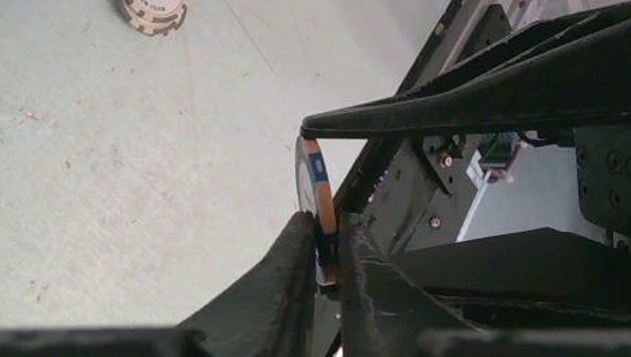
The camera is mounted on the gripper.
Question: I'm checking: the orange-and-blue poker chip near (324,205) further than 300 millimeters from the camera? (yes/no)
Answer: No.

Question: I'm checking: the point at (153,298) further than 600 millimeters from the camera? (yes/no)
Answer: No.

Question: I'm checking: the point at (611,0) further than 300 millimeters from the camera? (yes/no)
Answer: Yes.

